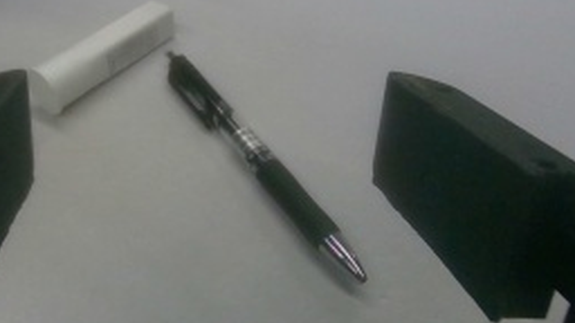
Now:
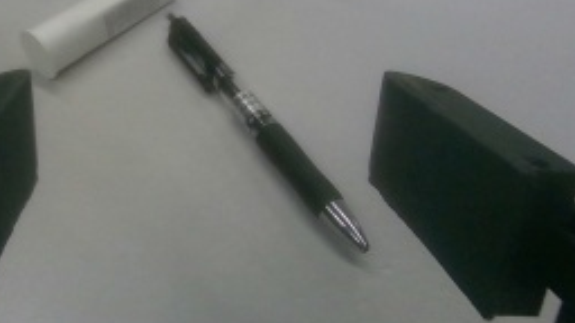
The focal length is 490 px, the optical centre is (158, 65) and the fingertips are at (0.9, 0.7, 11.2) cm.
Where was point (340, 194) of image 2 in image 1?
[337, 227]
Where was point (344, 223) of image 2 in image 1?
[342, 254]
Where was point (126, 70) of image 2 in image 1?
[129, 107]
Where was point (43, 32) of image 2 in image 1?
[49, 70]
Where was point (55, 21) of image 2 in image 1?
[59, 59]
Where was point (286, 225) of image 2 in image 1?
[286, 257]
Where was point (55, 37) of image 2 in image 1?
[60, 75]
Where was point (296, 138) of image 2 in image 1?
[294, 173]
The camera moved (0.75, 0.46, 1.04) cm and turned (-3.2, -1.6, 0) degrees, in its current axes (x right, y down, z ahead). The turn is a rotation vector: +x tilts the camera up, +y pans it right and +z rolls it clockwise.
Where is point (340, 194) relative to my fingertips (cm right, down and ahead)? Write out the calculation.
Same point in image 1: (337, 227)
Lens distortion: small
Without the rotation = (337, 227) rotated by (3.2, 1.6, 0) degrees = (350, 199)
Parallax in x = 350 - 340 = 10 px
Pixels from centre = 350 - 158 = 192 px
Depth = (focal length * move right - pixels from centre * move ahead) / parallax = (490 * 0.75 - 192 * 1.04) / 10 = (367.5 - 199.68) / 10 = 167.82 / 10 = 16.8 cm
Right of the camera = (x - centre x) * depth / focal length = (340 - 158) * 16.8 / 490 = 6.2 cm
Down from the camera = (y - centre y) * depth / focal length = (194 - 65) * 16.8 / 490 = 4.4 cm
From the fingertips = (right, down, depth) - fingertips = (6.2, 4.4, 16.8) - (0.9, 0.7, 11.2) = (5.3, 3.7, 5.6) cm
Is that point where the fingertips would close? no
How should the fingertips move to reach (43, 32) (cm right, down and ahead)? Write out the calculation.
Same point in image 1: (49, 70)
Lens distortion: small
Without the rotation = (49, 70) rotated by (3.2, 1.6, 0) degrees = (63, 43)
Parallax in x = 63 - 43 = 20 px
Pixels from centre = 63 - 158 = -95 px
Depth = (focal length * move right - pixels from centre * move ahead) / parallax = (490 * 0.75 - (-95) * 1.04) / 20 = (367.5 - (-98.8)) / 20 = 466.3 / 20 = 23.3 cm
Right of the camera = (x - centre x) * depth / focal length = (43 - 158) * 23.3 / 490 = -5.5 cm
Down from the camera = (y - centre y) * depth / focal length = (32 - 65) * 23.3 / 490 = -1.6 cm
From the fingertips = (right, down, depth) - fingertips = (-5.5, -1.6, 23.3) - (0.9, 0.7, 11.2) = (-6.4, -2.3, 12.1) cm
Is that point where the fingertips would close? no
